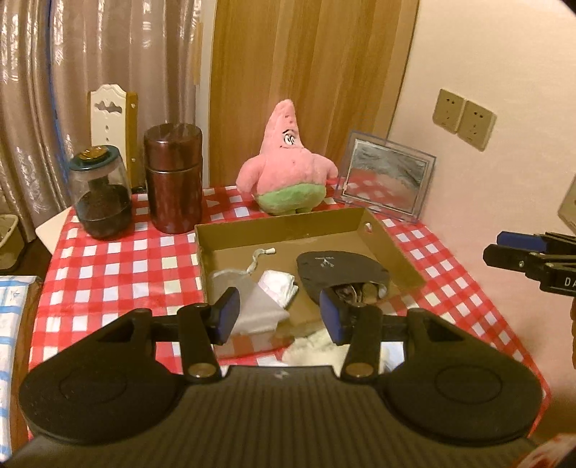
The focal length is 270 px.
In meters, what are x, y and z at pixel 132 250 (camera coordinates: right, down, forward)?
(-0.278, 0.041, 0.446)

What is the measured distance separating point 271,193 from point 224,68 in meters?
0.283

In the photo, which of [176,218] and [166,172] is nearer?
[166,172]

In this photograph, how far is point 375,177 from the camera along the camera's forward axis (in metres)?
0.602

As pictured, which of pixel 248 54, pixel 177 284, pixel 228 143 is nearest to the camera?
pixel 177 284

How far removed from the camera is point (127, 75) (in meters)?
1.026

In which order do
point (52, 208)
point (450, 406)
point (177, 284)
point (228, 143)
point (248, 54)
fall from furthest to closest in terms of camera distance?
1. point (52, 208)
2. point (228, 143)
3. point (248, 54)
4. point (177, 284)
5. point (450, 406)

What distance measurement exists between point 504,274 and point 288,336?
467mm

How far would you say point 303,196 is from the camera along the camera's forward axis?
0.532m

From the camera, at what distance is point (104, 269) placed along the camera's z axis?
1.306 ft

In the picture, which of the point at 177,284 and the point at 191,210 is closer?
the point at 177,284

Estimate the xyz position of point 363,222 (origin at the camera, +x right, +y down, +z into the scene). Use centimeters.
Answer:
(17.1, -1.2, 54.5)

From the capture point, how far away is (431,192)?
60.3 cm

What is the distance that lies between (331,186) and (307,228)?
0.625 feet

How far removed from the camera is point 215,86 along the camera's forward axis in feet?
1.614

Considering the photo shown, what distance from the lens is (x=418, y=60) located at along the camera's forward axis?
540 mm

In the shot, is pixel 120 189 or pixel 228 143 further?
pixel 228 143

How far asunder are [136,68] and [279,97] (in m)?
0.982

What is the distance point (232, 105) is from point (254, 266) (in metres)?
0.345

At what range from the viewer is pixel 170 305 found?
1.230 ft

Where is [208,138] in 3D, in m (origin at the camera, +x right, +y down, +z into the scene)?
(-0.162, -0.201, 0.564)

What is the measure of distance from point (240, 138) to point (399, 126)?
0.444 m

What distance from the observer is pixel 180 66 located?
1086 mm
